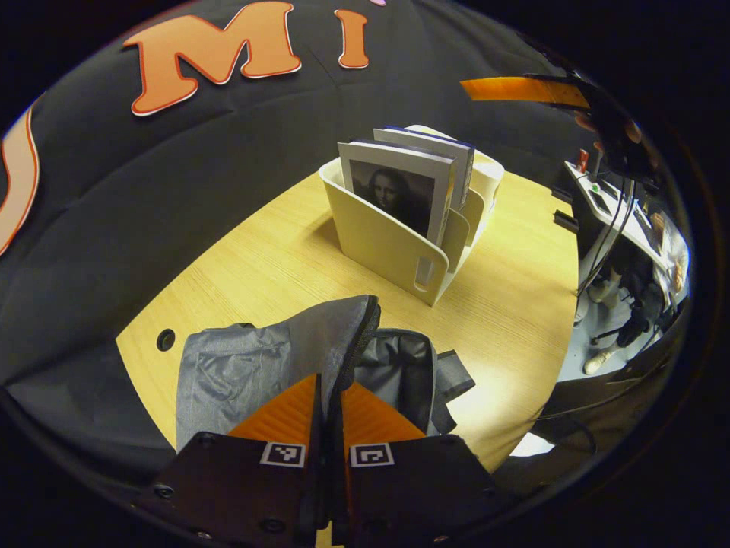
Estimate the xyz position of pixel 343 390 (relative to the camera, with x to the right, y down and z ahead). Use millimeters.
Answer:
(-9, 71, 116)

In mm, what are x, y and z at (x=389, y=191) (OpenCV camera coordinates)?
(37, -127, 314)

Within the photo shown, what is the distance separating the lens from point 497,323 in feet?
1.18

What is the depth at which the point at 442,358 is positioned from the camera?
305 millimetres

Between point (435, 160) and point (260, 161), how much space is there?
1.410 feet

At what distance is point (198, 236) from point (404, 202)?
458mm

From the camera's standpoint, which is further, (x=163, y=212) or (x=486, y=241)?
(x=486, y=241)

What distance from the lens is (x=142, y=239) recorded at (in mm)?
328

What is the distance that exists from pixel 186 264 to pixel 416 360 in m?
0.55

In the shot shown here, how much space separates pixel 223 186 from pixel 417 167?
1.372 feet

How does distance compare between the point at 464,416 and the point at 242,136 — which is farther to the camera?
the point at 242,136

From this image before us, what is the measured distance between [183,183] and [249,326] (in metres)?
0.35

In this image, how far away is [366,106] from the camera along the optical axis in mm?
605

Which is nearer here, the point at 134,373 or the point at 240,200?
the point at 134,373

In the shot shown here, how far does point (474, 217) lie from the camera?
399 millimetres

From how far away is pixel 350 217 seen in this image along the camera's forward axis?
36.2cm

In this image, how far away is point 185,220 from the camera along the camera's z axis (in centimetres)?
40.5

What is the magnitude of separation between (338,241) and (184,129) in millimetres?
406

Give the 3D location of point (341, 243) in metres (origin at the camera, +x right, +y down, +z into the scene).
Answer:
(-0.043, -0.064, 0.452)

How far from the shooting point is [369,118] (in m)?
0.67

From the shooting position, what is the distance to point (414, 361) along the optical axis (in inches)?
11.74
